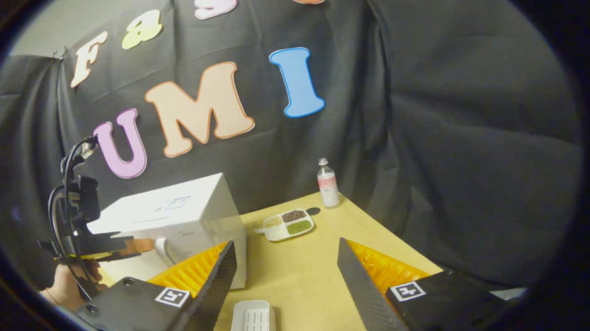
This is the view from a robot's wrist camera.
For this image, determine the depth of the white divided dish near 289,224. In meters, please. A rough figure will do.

~0.63 m

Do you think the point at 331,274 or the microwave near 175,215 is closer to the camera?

the microwave near 175,215

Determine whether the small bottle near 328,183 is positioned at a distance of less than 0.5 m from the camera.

no

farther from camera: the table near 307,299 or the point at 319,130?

the point at 319,130

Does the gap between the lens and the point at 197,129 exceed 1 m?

no

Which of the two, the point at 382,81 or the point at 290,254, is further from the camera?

the point at 382,81

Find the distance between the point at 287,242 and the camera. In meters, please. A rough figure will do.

~0.55 m

